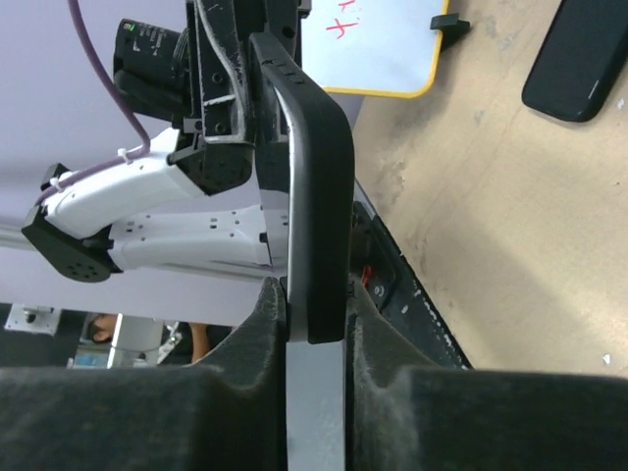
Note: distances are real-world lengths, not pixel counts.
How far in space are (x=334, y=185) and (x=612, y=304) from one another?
0.239m

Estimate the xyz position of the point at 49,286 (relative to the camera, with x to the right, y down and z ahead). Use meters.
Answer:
(-0.636, 0.122, 1.030)

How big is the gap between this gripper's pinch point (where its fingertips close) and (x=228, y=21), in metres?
0.171

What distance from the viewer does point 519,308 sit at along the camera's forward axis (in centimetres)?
32.8

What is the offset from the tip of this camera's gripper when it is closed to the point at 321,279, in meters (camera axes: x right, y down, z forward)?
(0.000, -0.006, -0.035)

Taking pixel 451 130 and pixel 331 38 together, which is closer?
pixel 451 130

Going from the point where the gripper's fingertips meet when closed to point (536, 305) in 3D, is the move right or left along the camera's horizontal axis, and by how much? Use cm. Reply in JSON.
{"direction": "right", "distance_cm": 16.5}

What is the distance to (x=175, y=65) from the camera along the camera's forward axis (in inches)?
12.78

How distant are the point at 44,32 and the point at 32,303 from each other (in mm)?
722

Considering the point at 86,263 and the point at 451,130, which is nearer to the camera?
the point at 451,130

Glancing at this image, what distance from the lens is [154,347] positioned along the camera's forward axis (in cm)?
129.1

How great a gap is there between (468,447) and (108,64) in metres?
0.782

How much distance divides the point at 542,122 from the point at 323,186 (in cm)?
30.1

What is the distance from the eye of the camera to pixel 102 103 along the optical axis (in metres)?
0.702

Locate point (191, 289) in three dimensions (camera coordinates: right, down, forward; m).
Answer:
(-0.309, 0.138, 1.084)

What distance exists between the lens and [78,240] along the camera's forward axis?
1.623ft

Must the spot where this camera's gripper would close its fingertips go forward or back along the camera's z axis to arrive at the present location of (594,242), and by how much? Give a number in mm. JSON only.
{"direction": "forward", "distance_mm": 126}

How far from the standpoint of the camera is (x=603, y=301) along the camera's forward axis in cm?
26.2

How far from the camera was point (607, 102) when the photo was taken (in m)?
0.283

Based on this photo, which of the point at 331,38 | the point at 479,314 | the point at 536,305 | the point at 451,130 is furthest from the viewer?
the point at 331,38

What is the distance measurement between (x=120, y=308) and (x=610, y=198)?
111.9 cm

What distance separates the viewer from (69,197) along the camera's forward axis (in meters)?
0.451

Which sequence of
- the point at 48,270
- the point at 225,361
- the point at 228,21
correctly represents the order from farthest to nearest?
1. the point at 48,270
2. the point at 228,21
3. the point at 225,361

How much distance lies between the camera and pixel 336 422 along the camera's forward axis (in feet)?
1.982

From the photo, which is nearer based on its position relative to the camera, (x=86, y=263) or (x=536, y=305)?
(x=536, y=305)

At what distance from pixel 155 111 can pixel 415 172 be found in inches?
12.03

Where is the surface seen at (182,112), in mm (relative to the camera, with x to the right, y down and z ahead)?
(-109, -101, 355)
